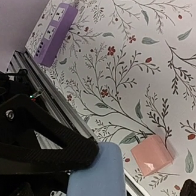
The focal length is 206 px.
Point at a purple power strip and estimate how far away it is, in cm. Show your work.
Pixel: (54, 35)
Edges: (40, 64), (70, 3)
Size in the image = √((70 - 40)² + (64 - 3)²) = 68 px
Real size ≈ 16.0 cm
Distance from the camera = focal length × real size / size in the image = 206 × 16.0 / 68 = 48.5 cm
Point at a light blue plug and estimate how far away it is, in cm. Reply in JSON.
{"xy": [96, 186], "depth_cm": 7.9}
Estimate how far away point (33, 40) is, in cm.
58.3
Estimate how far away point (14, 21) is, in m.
0.599
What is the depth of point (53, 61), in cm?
48.3
